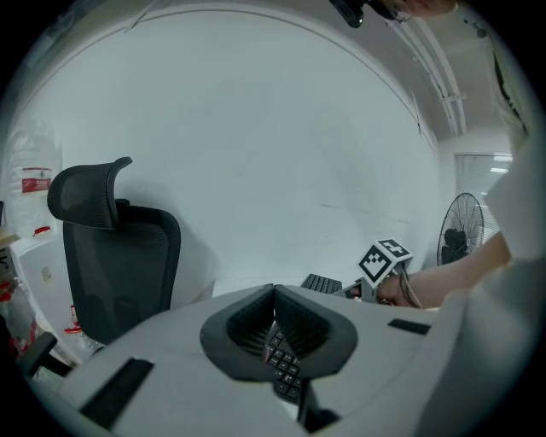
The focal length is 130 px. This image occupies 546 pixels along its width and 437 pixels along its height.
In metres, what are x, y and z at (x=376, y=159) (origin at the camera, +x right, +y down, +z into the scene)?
(0.548, -0.318, 0.536)

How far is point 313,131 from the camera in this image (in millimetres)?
423

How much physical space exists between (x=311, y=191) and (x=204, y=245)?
1.416 feet

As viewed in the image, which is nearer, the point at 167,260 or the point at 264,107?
the point at 167,260

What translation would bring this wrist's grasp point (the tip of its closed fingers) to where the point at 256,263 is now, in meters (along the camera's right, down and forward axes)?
(-0.070, 0.112, 0.356)

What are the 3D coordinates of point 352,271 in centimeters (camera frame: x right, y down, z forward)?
(44.9, 29.7, 62.7)

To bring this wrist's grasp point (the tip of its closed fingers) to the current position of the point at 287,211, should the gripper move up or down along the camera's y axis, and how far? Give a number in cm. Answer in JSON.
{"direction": "up", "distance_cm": 8.2}

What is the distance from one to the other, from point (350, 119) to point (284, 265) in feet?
2.359

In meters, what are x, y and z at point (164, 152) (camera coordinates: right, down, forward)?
(-0.344, -0.213, 0.309)

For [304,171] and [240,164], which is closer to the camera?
[240,164]

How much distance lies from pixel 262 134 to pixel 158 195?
395mm

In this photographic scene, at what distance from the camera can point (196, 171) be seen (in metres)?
0.354

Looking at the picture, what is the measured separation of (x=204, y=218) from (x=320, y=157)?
47.2cm

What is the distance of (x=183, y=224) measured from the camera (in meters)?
0.374

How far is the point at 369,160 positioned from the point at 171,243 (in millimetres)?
848

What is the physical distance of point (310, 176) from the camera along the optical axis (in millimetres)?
456

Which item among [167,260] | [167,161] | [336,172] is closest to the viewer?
[167,260]

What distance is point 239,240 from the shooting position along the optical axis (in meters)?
0.433

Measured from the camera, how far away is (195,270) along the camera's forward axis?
1.349 feet

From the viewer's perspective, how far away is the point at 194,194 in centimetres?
36.5

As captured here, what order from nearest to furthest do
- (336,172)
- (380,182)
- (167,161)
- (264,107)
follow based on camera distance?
(167,161) → (264,107) → (336,172) → (380,182)

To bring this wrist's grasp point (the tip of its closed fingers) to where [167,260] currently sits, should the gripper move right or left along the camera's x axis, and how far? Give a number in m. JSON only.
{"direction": "left", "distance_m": 0.253}

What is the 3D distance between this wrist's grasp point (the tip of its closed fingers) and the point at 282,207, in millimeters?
355

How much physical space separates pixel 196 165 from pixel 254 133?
0.211m

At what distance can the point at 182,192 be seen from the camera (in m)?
0.353

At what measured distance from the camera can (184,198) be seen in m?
0.359

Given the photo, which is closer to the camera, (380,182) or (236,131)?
(236,131)
